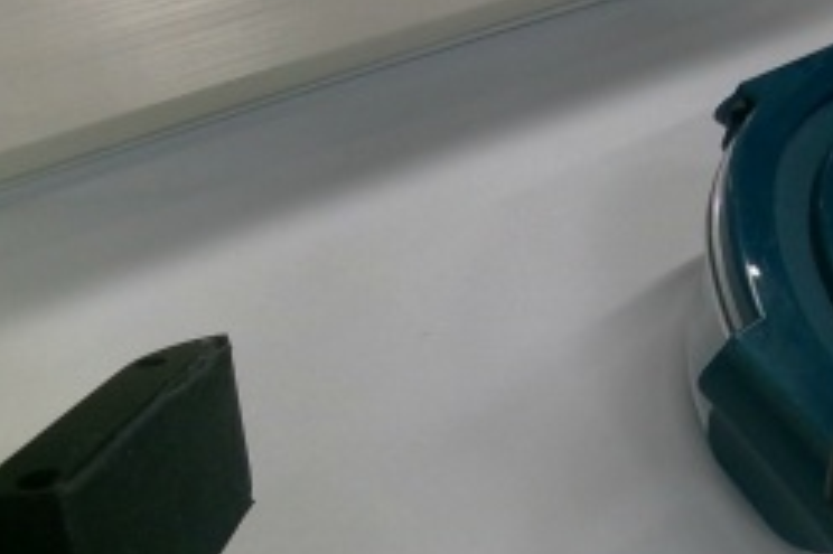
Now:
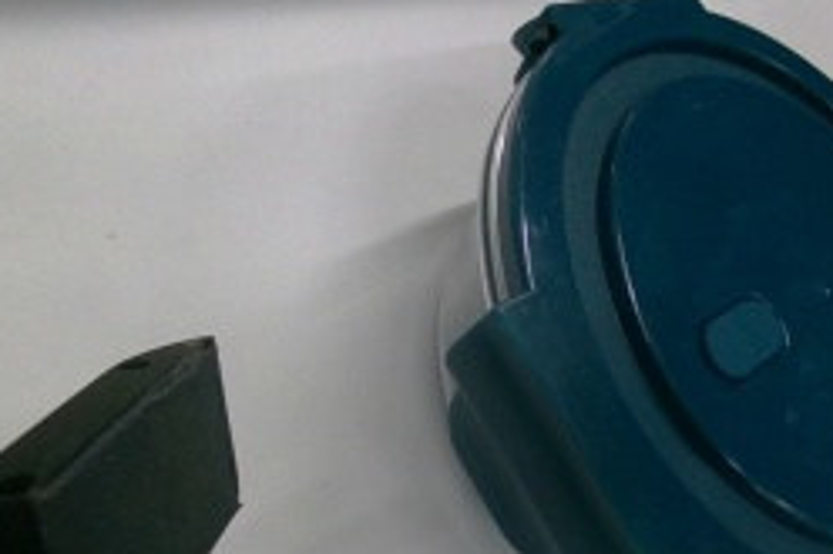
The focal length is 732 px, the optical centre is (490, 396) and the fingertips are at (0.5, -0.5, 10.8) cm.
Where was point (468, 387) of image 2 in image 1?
[721, 406]
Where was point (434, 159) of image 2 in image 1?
[662, 226]
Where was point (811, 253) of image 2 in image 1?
out of view
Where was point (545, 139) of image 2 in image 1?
[754, 192]
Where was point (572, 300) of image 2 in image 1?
[799, 319]
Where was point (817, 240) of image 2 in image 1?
out of view
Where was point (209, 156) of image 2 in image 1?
[485, 261]
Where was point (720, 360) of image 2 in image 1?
out of view
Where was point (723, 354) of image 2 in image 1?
out of view
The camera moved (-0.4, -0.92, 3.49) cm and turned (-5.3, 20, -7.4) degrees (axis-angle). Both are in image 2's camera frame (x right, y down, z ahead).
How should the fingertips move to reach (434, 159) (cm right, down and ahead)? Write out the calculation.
Same point in image 1: (662, 226)
Lens distortion: small
With the camera's turn undone = (662, 226) rotated by (5.3, -20, 7.4) degrees = (429, 165)
Shift in y = 165 - 159 = 6 px, too small to triangulate
Depth by eye: about 21.1 cm
Right of the camera = (x - centre x) * depth / focal length = (434 - 490) * 21.1 / 732 = -1.6 cm
Down from the camera = (y - centre y) * depth / focal length = (159 - 396) * 21.1 / 732 = -6.8 cm
Offset = (right, down, depth) - fingertips = (-1.6, -6.8, 21.1) - (0.5, -0.5, 10.8) = (-2.1, -6.3, 10.3) cm
If I closed now, would that point be between the fingertips? no
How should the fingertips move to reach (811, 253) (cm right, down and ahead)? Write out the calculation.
Same point in image 1: out of view, so can't triangulate
Depth by eye: about 15.8 cm
Right of the camera = (x - centre x) * depth / focal length = (811 - 490) * 15.8 / 732 = 6.9 cm
Down from the camera = (y - centre y) * depth / focal length = (253 - 396) * 15.8 / 732 = -3.1 cm
Offset = (right, down, depth) - fingertips = (6.9, -3.1, 15.8) - (0.5, -0.5, 10.8) = (6.4, -2.6, 5.0) cm
If I closed now, would that point be between the fingertips? no
